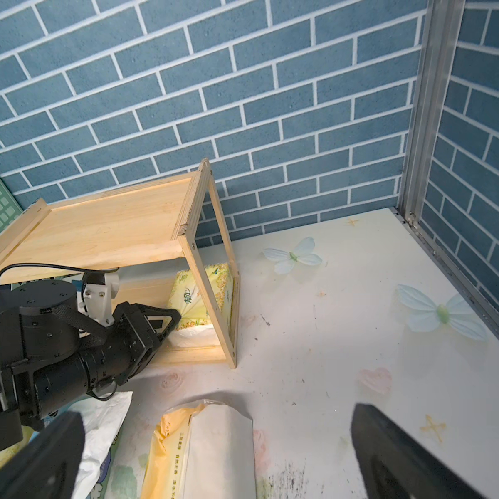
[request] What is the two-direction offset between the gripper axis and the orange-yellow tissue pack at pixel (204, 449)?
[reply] Go 0.8 centimeters left and 22.4 centimeters down.
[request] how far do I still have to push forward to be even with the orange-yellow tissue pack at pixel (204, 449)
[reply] 12.5 centimeters or so.
